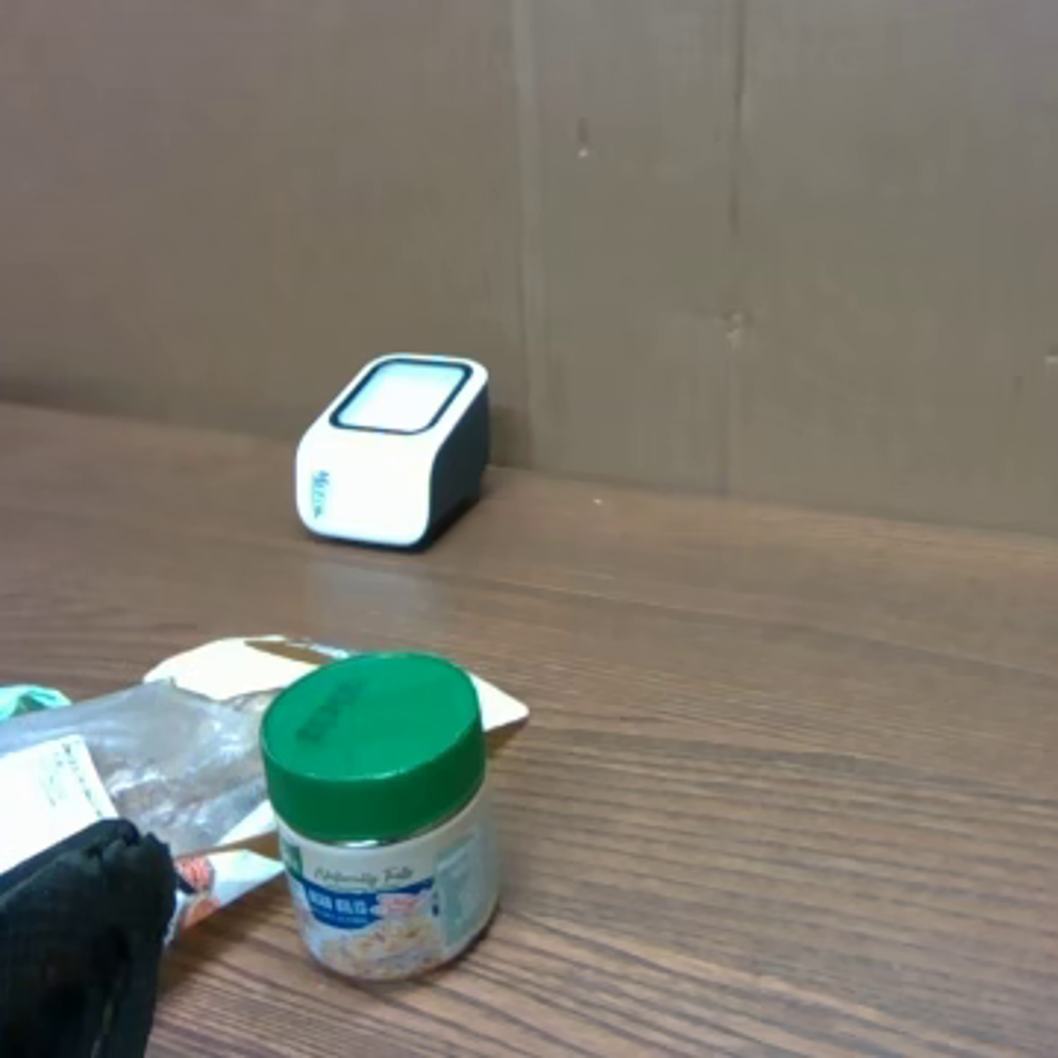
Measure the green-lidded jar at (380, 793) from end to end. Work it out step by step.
Physical span ≈ 10.2 cm
Endpoints: (358, 656), (411, 975)
Span in pixels = √((411 − 358)² + (975 − 656)²) = 323 px
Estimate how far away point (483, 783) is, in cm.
29.9
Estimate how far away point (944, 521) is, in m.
0.62
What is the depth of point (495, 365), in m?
0.68
